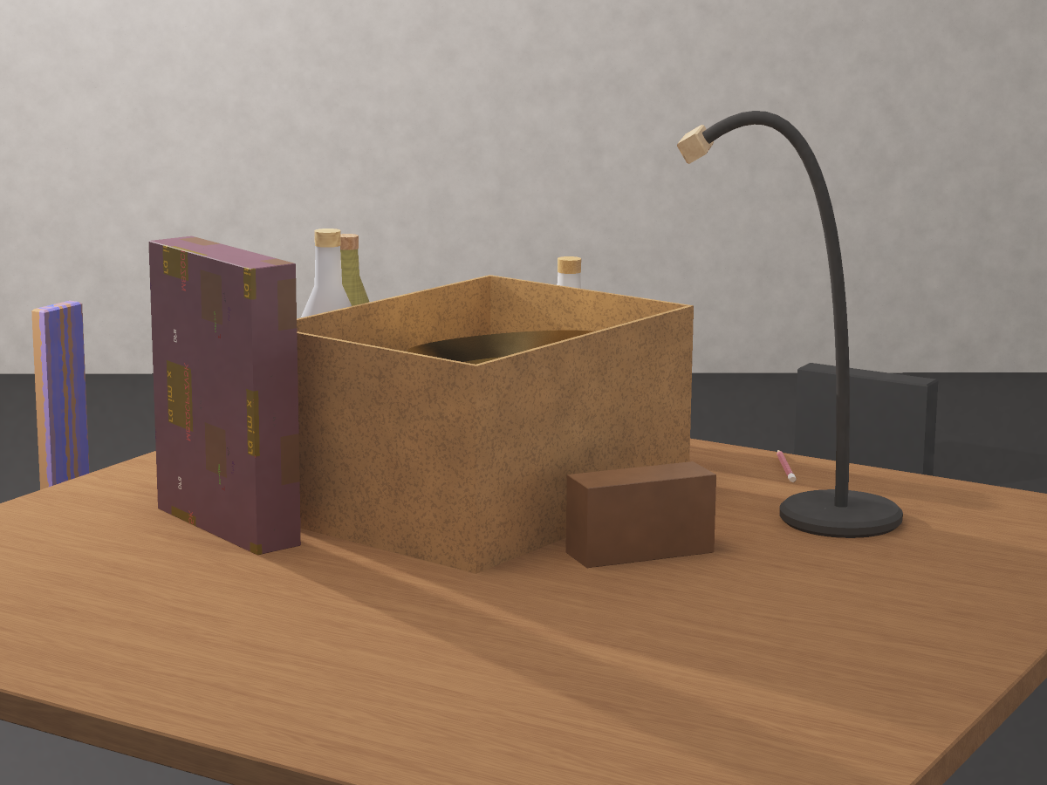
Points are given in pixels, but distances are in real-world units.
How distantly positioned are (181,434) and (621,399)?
1.597 ft

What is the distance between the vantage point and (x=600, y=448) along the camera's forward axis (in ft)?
7.61

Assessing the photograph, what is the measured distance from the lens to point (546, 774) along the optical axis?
1687mm

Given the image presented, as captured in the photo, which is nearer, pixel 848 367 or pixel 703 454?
pixel 848 367

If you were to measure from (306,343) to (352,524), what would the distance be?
20.1 centimetres

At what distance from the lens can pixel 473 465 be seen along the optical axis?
2.15 meters

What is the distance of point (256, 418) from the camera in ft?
7.18

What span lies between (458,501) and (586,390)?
0.690 ft

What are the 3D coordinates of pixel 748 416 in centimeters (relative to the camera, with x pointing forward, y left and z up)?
(537.1, -57.3, -6.1)

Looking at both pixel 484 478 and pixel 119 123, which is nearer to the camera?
pixel 484 478

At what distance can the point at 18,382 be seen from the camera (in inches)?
223.15

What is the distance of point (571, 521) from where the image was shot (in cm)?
221.6

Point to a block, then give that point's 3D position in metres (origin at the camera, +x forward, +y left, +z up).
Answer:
(640, 514), at (2.200, -0.123, -0.127)

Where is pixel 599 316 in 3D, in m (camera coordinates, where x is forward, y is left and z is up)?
(2.506, -0.091, 0.091)

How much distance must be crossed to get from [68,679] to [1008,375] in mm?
4341

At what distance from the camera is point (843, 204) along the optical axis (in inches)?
226.10

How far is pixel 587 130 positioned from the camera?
5668mm

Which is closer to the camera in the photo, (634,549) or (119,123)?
(634,549)
